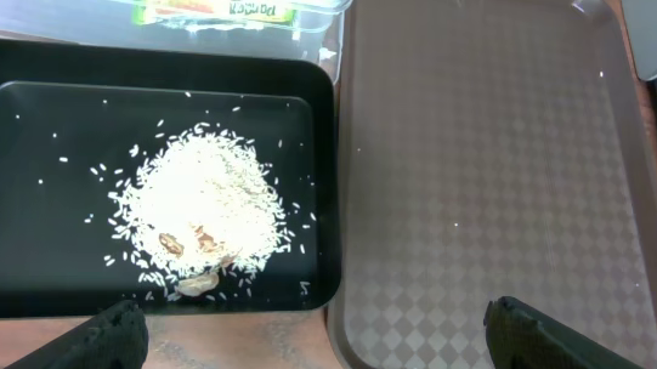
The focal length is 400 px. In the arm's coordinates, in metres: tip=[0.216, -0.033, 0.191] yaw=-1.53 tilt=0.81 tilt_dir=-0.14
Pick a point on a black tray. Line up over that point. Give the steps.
Black tray: pixel (34, 102)
Where the gripper would land: (260, 319)
Gap right in the picture ≈ -0.181 m
Gap up in the picture ≈ 0.156 m
Picture right, in the arm's axes = (cos(yaw), sin(yaw)) = (cos(-1.53), sin(-1.53)) = (0.041, -0.999)
Picture up, in the arm's axes = (-sin(yaw), cos(yaw)) = (0.999, 0.041)
Move = gap right * picture right + gap up * picture up = -0.181 * (0.041, -0.999) + 0.156 * (0.999, 0.041) = (0.148, 0.187) m
Goal = tip + move = (0.216, -0.033) + (0.148, 0.187) = (0.364, 0.154) m
Length of the move = sqrt(0.148^2 + 0.187^2) = 0.238 m
Lined up already (within 0.02 m)? 0.238 >= 0.02, so no
